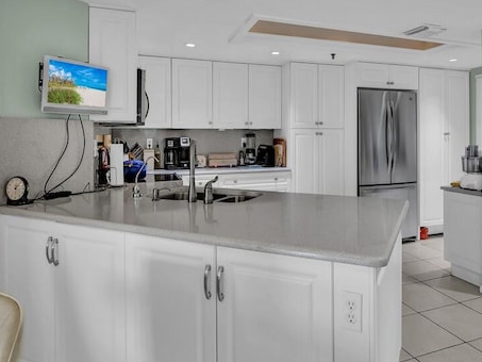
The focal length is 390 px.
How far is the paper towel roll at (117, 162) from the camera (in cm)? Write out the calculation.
Edges: (116, 143), (117, 186)
True span ≈ 33.0 cm
Span in the image = √((117 − 116)² + (186 − 143)²) = 43 px
Distance from the camera = focal length × true span / span in the image = 390 × 33.0 / 43 = 299.3 cm
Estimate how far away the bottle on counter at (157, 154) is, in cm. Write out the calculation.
Edges: (157, 141), (159, 168)
True span ≈ 33.4 cm
Span in the image = √((159 − 157)² + (168 − 141)²) = 27 px
Distance from the camera = focal length × true span / span in the image = 390 × 33.4 / 27 = 482.4 cm
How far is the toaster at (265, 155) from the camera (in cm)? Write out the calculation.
Edges: (265, 144), (265, 167)
True span ≈ 29.8 cm
Span in the image = 167 − 144 = 23 px
Distance from the camera = focal length × true span / span in the image = 390 × 29.8 / 23 = 505.3 cm
